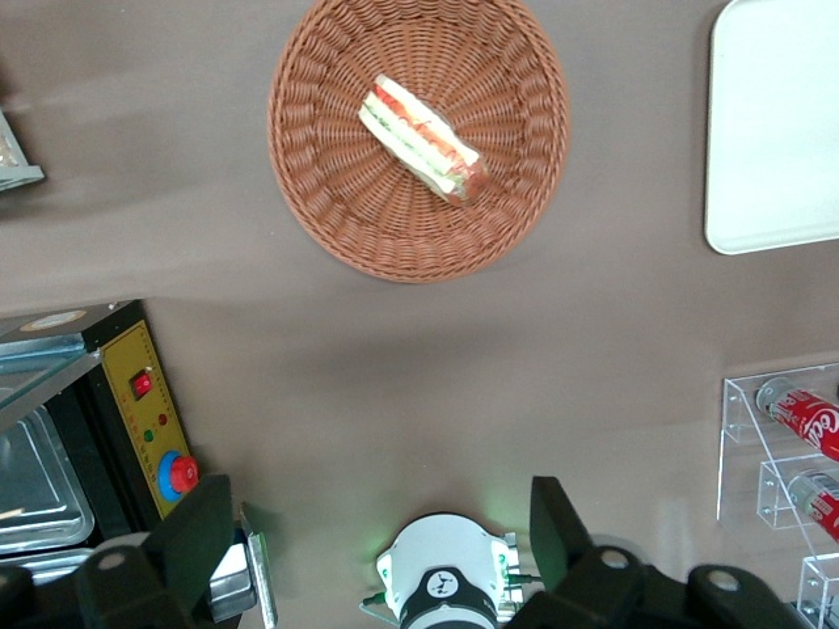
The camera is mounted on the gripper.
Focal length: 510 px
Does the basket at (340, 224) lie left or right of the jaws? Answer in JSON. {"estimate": "left"}
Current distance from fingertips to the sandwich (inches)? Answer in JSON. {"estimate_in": 14.4}
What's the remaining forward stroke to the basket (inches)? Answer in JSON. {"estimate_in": 16.0}
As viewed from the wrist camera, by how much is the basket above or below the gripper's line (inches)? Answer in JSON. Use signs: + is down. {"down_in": -3.6}
